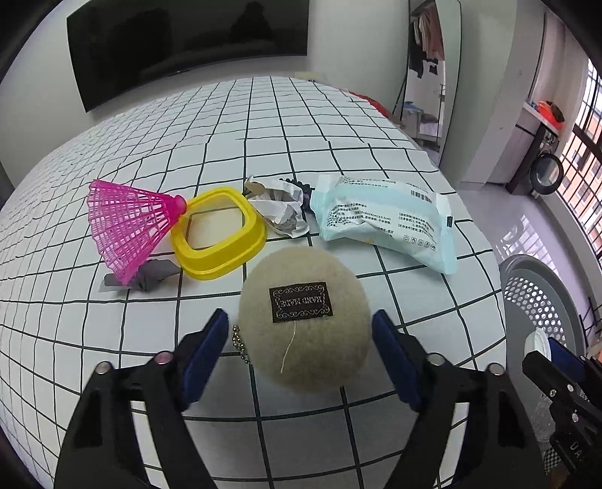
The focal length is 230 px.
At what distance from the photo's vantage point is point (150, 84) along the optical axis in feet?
2.77

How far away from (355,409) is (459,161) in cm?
175.9

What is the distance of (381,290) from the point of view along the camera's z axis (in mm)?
142

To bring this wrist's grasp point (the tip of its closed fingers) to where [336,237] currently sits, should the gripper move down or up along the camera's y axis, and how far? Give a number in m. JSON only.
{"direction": "up", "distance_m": 0.044}

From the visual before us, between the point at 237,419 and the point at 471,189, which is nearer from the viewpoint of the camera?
the point at 237,419

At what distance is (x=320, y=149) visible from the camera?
236mm

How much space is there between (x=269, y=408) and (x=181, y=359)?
0.190 feet

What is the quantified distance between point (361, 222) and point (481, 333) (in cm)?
12.1

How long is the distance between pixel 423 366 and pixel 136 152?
1.274 ft

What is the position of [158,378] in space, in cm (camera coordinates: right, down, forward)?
(-4.8, 4.3, 5.8)

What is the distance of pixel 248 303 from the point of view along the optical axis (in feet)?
0.31

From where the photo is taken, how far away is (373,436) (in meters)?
0.09

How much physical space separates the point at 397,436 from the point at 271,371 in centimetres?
8.4

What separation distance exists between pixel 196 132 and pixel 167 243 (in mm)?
200

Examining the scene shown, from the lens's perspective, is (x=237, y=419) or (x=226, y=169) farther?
(x=226, y=169)

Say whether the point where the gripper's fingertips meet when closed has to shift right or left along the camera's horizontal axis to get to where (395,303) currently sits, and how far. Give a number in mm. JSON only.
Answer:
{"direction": "right", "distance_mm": 60}

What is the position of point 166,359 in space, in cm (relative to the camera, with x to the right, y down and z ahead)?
(-5.0, 4.0, 6.8)

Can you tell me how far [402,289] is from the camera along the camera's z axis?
0.14m

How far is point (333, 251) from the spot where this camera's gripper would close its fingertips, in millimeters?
49

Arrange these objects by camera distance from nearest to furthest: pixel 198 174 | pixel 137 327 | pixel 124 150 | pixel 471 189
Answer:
pixel 137 327, pixel 198 174, pixel 124 150, pixel 471 189

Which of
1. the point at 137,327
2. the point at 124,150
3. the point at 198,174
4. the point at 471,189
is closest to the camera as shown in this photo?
the point at 137,327

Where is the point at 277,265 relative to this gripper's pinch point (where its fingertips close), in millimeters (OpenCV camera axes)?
(-11, -28, -26)

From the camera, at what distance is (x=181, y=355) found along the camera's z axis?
2.88 inches

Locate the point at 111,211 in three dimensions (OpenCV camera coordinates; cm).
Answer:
(-10.0, -2.1, 9.0)

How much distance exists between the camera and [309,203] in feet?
0.53

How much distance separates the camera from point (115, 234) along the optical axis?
9.2 cm
